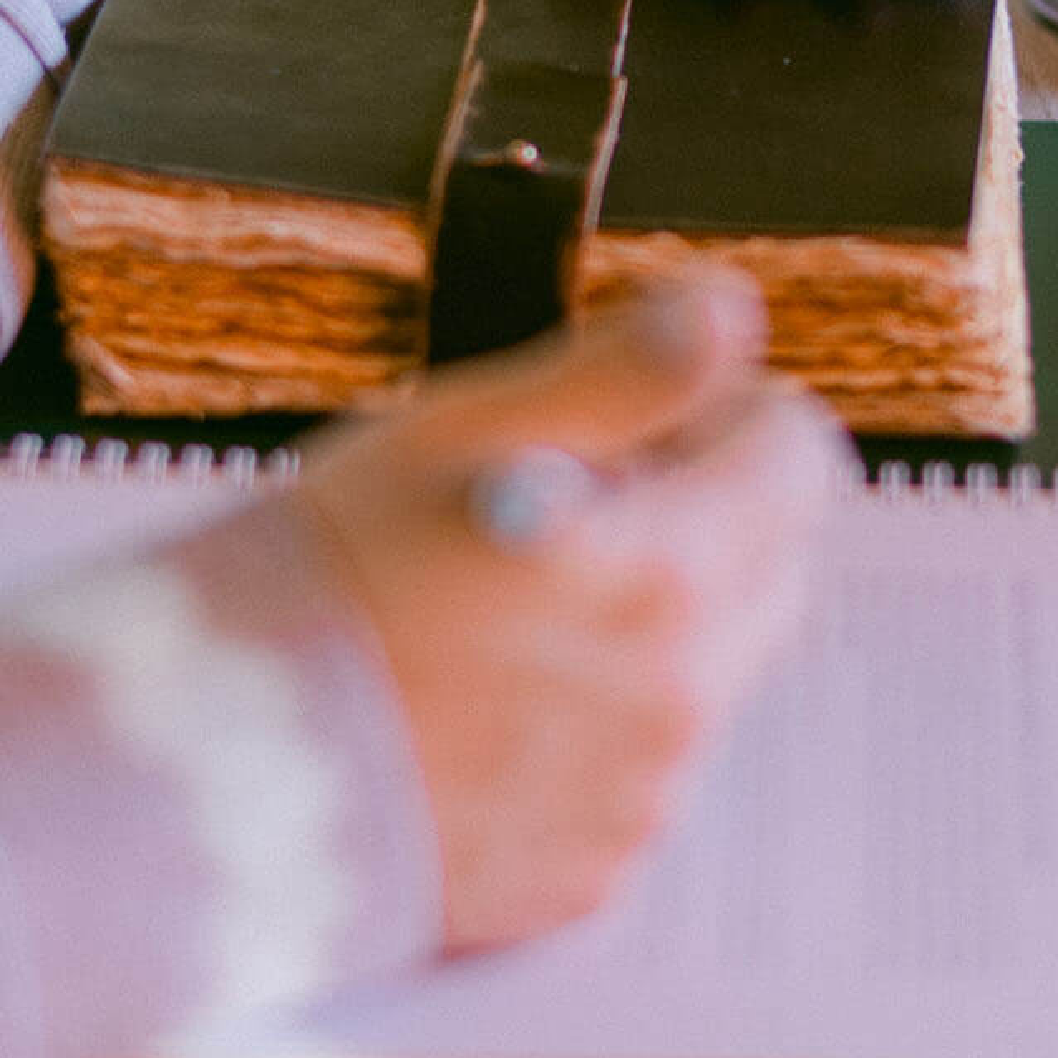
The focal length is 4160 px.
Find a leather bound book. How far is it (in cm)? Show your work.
Location: (529, 171)
Opposite edges: (52, 165), (1015, 179)
Apparent span = √((1015 − 52)² + (179 − 165)²) = 963 px
Real span ≈ 19.9 cm
Distance = focal length × real span / apparent span = 4160 × 19.9 / 963 = 86.0 cm
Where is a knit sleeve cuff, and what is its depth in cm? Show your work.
Location: (189, 803)
Opposite edges: (120, 569), (252, 1020)
Apparent span = √((252 − 120)² + (1020 − 569)²) = 470 px
Real span ≈ 8.1 cm
Distance = focal length × real span / apparent span = 4160 × 8.1 / 470 = 71.7 cm
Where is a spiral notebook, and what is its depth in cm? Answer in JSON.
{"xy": [869, 780], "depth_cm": 77.6}
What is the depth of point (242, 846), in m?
0.717
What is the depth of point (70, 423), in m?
0.866
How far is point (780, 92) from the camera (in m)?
0.883
